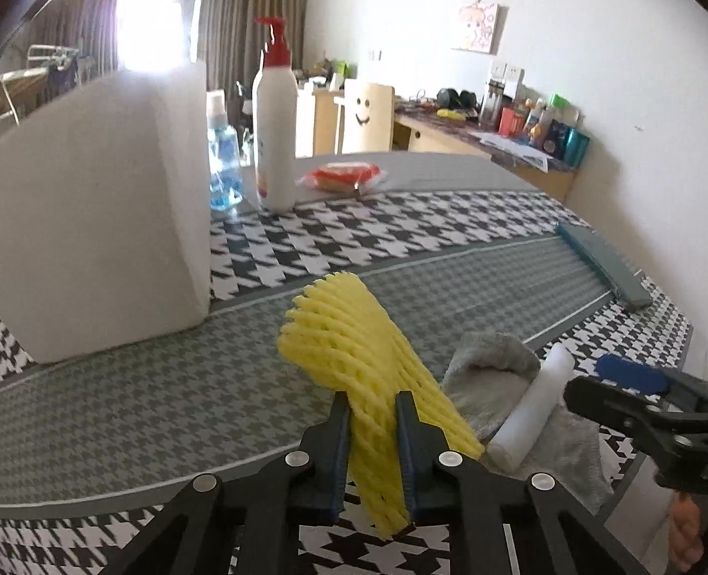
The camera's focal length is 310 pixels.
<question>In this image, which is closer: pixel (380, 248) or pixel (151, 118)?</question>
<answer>The nearer one is pixel (151, 118).</answer>
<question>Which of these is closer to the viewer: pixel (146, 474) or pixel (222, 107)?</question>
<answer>Going with pixel (146, 474).</answer>
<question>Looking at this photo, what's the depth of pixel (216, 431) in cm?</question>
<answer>Estimated at 13.0 cm.</answer>
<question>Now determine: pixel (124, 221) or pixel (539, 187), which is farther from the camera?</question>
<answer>Pixel (539, 187) is deeper.</answer>
